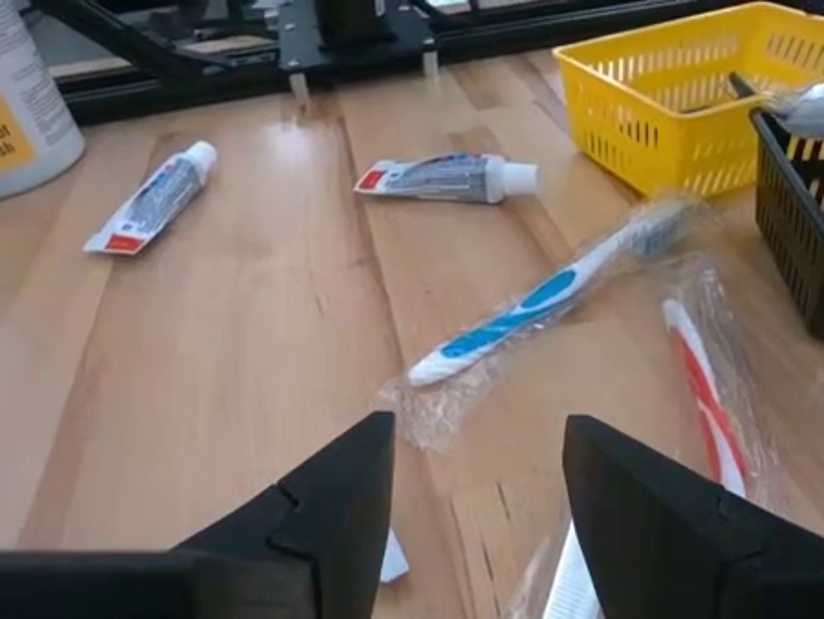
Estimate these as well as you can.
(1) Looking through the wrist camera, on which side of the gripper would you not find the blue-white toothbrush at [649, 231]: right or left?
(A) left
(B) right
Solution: (A)
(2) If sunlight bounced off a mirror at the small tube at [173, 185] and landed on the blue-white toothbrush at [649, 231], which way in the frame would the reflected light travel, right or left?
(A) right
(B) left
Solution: (A)
